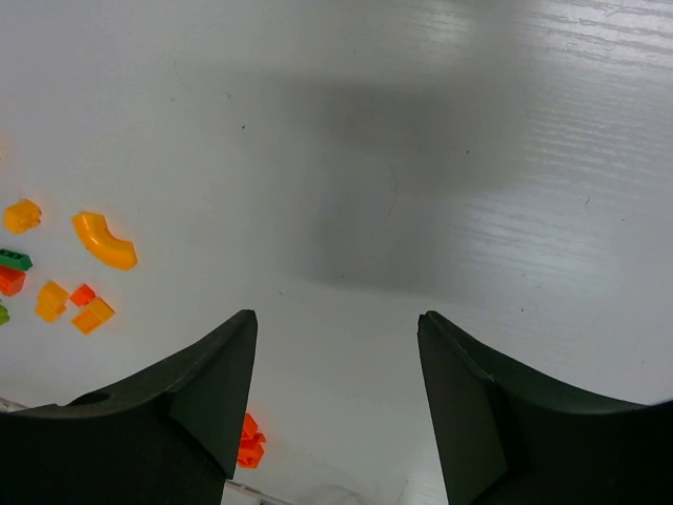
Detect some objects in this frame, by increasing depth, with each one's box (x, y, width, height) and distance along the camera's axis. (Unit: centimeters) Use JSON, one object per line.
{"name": "orange curved tube", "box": [73, 213, 65, 57], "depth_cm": 24.8}
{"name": "orange toy block", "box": [3, 200, 38, 35], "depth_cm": 25.4}
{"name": "orange toy block", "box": [72, 298, 43, 38], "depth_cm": 28.6}
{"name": "orange toy block", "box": [70, 284, 26, 23], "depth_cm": 28.7}
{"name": "green toy block", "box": [0, 248, 33, 23], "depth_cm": 28.8}
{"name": "orange toy block", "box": [37, 281, 31, 27], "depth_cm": 29.3}
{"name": "orange toy block", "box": [0, 266, 26, 31], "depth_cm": 29.5}
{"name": "orange toy block", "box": [35, 304, 31, 19], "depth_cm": 30.3}

